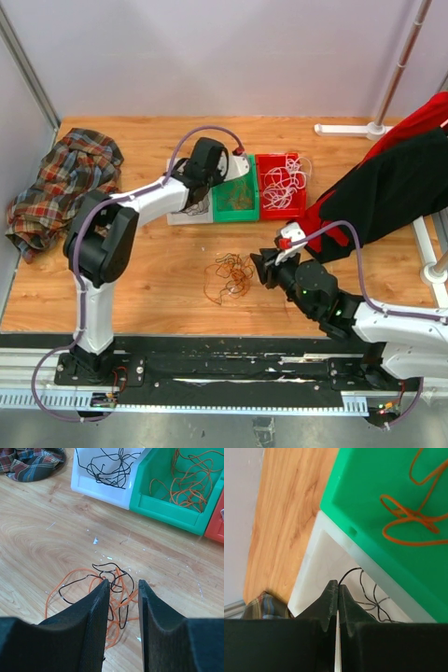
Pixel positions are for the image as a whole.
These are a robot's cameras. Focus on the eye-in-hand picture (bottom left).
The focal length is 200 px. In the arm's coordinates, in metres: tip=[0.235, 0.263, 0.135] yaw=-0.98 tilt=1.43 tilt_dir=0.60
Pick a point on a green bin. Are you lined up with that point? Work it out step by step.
Green bin: pixel (169, 511)
Where the gripper would land if lowered vertically: (137, 626)
Error right in the image ≈ 0.053 m
Error up in the image ≈ 0.150 m
Image right, in the arm's axes = (cos(yaw), sin(yaw)) = (cos(-0.98), sin(-0.98)) = (0.557, -0.830)
Image up, in the arm's axes = (-sin(yaw), cos(yaw)) = (0.830, 0.557)
Move = error right × image right + error up × image up = 0.053 × (0.557, -0.830) + 0.150 × (0.830, 0.557) = (0.154, 0.040) m
New position = tip + move = (0.235, 0.263) + (0.154, 0.040) = (0.389, 0.303) m
Distance to move = √(0.154² + 0.040²) = 0.159 m
Lined up (within 0.02 m)? 0.159 ≥ 0.02, so no
